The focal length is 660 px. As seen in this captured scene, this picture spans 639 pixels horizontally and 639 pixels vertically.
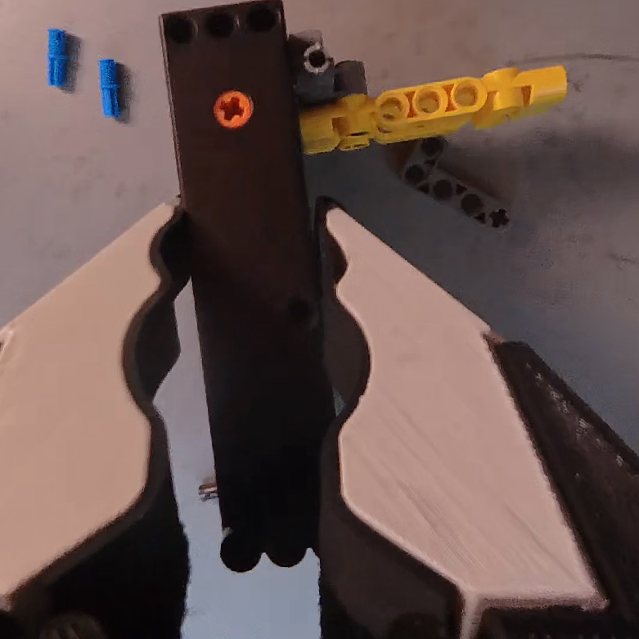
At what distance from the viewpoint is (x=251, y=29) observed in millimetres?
124

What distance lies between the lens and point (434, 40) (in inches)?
6.75

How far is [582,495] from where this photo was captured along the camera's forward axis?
0.256 feet

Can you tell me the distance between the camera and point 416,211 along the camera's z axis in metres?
0.18

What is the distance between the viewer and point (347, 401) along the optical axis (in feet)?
0.36

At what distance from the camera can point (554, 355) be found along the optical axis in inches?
7.44

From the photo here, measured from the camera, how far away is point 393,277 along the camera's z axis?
0.11 meters

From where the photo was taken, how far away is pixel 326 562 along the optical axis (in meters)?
0.08
